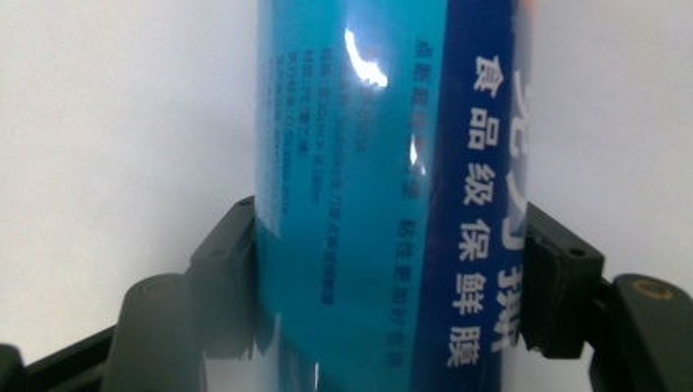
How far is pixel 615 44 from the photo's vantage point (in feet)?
0.357

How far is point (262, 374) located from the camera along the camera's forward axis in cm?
7.4

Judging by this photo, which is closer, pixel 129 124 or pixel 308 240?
pixel 308 240

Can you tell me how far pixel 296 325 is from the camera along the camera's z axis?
66mm

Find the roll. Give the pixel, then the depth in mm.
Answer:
[352, 164], 60 mm

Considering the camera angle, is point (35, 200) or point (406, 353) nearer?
point (406, 353)

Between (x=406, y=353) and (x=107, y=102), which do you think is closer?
(x=406, y=353)

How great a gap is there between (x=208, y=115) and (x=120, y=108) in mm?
29

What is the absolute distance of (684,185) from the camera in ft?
0.368

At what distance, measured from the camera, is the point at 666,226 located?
11.4 cm

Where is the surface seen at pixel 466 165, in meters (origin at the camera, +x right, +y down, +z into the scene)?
(0.021, -0.005, 0.061)

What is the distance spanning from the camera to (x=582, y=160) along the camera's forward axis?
4.42 inches

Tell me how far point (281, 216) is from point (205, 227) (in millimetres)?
62

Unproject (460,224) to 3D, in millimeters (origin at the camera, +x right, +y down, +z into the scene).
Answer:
(20, 5, 62)

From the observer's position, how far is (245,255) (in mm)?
74

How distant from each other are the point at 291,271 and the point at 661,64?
0.128 meters

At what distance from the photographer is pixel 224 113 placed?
0.114m

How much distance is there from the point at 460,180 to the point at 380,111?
18mm
